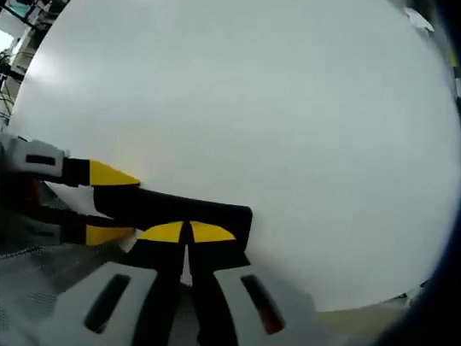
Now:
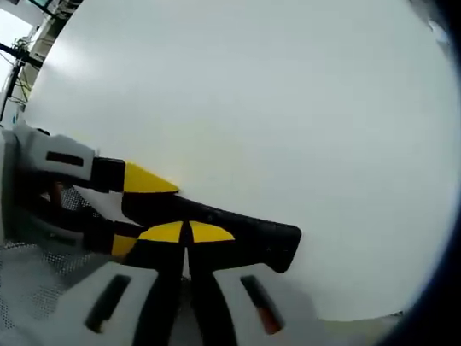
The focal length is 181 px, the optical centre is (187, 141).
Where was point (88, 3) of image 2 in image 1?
[67, 13]
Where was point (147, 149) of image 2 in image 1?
[116, 147]
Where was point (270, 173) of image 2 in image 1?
[226, 161]
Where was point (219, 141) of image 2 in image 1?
[178, 135]
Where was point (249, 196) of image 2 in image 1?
[208, 184]
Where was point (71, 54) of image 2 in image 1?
[50, 63]
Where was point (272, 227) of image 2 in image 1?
[231, 212]
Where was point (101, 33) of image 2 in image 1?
[77, 43]
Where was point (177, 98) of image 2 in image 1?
[141, 99]
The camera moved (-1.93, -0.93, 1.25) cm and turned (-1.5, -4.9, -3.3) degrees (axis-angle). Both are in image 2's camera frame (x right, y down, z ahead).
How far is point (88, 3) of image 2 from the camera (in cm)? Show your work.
In image 1: (67, 13)
Lens distortion: too large to triangulate
Depth ≈ 44.0 cm
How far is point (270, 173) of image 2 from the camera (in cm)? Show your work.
In image 1: (226, 161)
Lens distortion: too large to triangulate
Depth ≈ 11.8 cm
